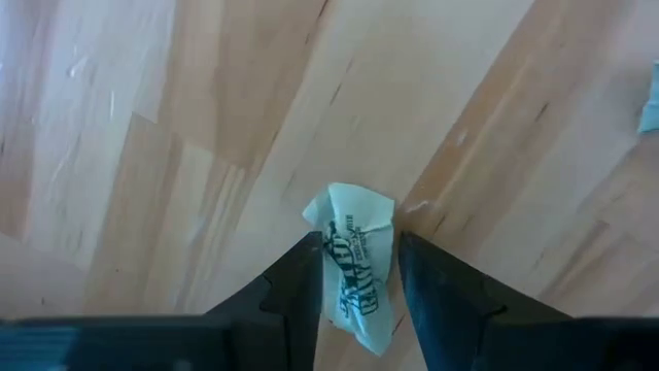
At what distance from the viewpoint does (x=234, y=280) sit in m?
0.12

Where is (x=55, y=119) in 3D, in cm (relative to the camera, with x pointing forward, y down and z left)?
(10.2, -2.2, 8.6)

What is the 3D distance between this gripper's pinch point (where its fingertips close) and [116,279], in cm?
9.4

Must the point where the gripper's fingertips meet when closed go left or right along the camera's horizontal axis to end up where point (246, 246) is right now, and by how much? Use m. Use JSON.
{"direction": "left", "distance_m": 0.039}

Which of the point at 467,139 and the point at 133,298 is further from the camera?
the point at 133,298

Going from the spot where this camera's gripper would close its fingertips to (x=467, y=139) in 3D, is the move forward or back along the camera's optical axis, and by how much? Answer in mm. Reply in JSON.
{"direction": "back", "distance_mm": 19}

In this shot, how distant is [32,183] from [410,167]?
0.412 feet

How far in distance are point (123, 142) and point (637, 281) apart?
165 mm

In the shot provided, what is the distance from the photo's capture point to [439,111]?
8.9 cm

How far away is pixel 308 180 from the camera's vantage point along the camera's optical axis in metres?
0.10

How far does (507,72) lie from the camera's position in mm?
84

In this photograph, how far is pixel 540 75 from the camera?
0.272ft

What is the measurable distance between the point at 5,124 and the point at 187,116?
0.201 ft

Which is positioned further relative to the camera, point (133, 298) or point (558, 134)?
point (133, 298)

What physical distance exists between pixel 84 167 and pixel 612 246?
0.17 meters

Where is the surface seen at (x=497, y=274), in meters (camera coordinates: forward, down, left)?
(0.106, 0.027, -0.053)

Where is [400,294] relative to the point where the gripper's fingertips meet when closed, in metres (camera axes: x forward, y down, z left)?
(0.002, 0.016, -0.013)

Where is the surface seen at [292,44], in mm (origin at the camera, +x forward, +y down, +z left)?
(87, -37, 10)

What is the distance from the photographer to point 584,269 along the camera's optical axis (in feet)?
0.34

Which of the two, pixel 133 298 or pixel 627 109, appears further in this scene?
pixel 133 298

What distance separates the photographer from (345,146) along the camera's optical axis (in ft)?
0.31

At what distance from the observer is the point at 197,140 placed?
100 mm

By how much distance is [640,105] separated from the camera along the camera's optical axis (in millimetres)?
83

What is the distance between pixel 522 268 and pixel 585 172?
0.03 metres

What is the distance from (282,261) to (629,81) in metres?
0.10
